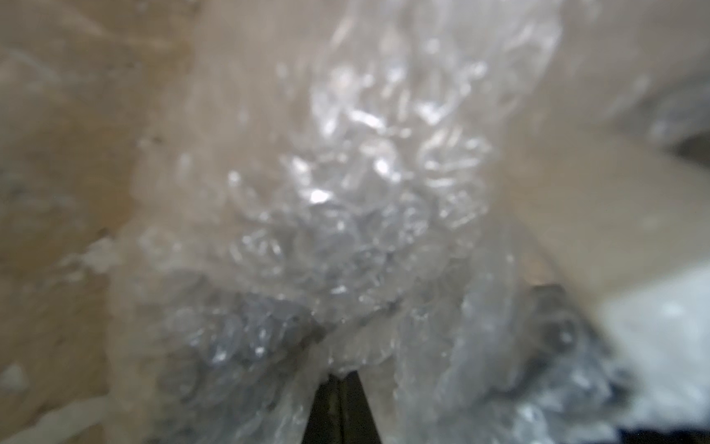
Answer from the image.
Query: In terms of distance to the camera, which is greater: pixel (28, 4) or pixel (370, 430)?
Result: Pixel (370, 430).
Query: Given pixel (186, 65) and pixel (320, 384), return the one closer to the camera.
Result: Pixel (186, 65).
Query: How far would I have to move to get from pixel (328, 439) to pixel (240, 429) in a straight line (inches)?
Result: 1.4 in.
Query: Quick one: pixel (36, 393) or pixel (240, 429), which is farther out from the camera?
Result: Pixel (240, 429).
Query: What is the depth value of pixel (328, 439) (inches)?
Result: 2.5 in.
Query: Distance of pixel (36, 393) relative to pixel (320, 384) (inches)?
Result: 2.5 in.
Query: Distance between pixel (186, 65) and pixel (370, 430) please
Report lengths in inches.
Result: 3.5 in.
